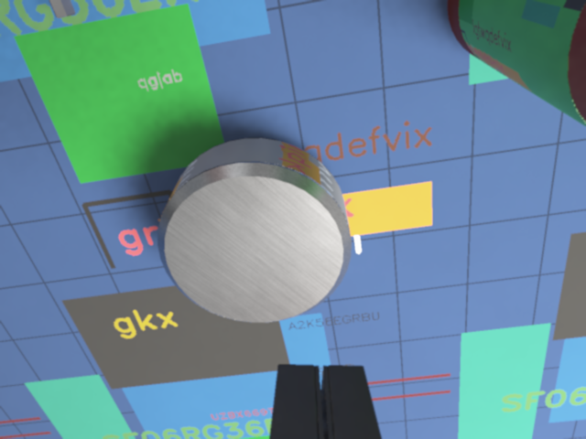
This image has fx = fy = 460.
(1) Report the depth value at the can at pixel column 255, row 231. I need it in inches. Tell me briefly.
Solution: It's about 7.5 in away.
(2) Is the surface at column 497, row 148 or is the surface at column 194, row 364 the farther one from the camera? Tell me briefly.
Solution: Looks like the surface at column 194, row 364.
(3) Report the point-to-point distance between the surface at column 213, row 49 and the can at pixel column 255, row 231. I need it in inches. Tell me briefly.
Solution: It comes to 3.0 in.
(4) Given 3.5 in, is the surface at column 529, row 133 nearer the camera than that? Return a boolean.
Solution: false
(5) Need to know if the surface at column 48, row 378 is further from the camera than the surface at column 213, row 49. Return a boolean.
Solution: true
(6) what is distance between the surface at column 390, row 97 and the surface at column 16, row 373
I need it in inches. Tell me briefly.
Solution: Somewhere around 11.0 in.
(7) Looking at this photo, what's the depth of the surface at column 390, row 97, in inches? Tell me briefly.
Solution: I'd estimate 7.7 in.
(8) What depth does the camera see the surface at column 16, row 373 at, in inches? Tell me briefly.
Solution: Roughly 11.3 in.
